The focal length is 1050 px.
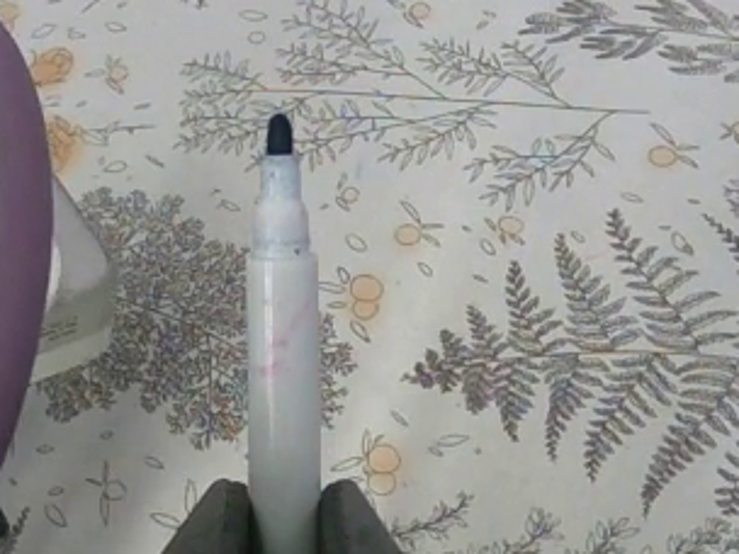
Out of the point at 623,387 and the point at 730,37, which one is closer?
the point at 623,387

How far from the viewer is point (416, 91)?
0.389 m

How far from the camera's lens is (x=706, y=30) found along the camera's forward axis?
0.386m

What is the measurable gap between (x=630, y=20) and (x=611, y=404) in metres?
0.148

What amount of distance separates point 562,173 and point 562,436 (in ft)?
0.309

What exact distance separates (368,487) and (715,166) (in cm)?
15.7

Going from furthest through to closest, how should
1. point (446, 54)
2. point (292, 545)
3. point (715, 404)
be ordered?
point (446, 54) > point (715, 404) > point (292, 545)

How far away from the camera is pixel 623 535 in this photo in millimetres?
304

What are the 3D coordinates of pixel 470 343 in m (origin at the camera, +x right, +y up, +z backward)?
(0.031, -0.022, -0.338)

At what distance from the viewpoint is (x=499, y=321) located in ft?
1.120

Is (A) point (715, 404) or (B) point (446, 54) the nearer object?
(A) point (715, 404)

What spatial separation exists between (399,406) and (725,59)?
0.168 m

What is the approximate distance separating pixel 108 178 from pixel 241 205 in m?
0.054

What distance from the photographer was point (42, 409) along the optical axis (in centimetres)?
34.4

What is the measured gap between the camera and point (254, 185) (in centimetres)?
37.7

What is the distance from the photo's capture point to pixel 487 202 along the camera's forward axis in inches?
14.30

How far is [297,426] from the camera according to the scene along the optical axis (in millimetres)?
129

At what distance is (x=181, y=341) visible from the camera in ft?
1.150

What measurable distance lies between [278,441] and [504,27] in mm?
297

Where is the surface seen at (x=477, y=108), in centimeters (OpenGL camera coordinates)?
(3.7, 5.9, -38.2)

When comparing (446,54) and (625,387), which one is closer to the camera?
(625,387)

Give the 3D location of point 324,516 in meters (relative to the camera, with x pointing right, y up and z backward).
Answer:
(-0.006, -0.030, -0.128)

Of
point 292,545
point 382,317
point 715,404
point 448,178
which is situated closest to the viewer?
point 292,545
